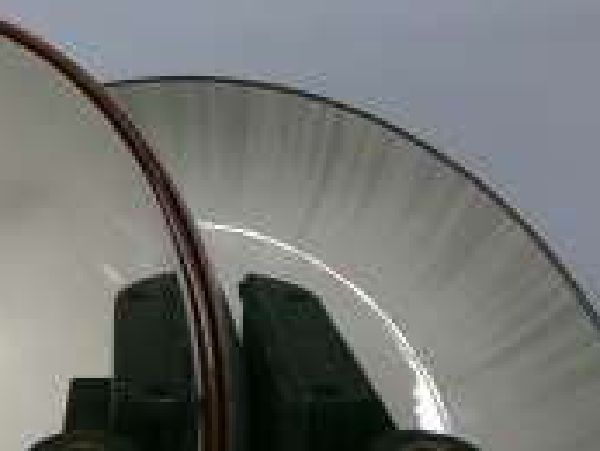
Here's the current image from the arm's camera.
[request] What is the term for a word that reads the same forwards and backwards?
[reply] A palindrome
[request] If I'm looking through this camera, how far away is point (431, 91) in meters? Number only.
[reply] 0.205
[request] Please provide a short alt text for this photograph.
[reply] Dark gripper fingers are positioned on either side of a plate's edge, with a second plate behind it.
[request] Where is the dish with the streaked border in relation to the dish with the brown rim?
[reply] Behind it, to the right
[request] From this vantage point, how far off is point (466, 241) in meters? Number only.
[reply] 0.166
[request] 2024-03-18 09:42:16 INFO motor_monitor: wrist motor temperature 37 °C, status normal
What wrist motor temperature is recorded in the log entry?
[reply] The recorded wrist motor temperature is 37 °C.
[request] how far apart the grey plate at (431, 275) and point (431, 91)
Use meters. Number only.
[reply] 0.057
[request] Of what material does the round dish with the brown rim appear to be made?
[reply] Glazed ceramic
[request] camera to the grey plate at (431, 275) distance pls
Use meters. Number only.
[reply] 0.170
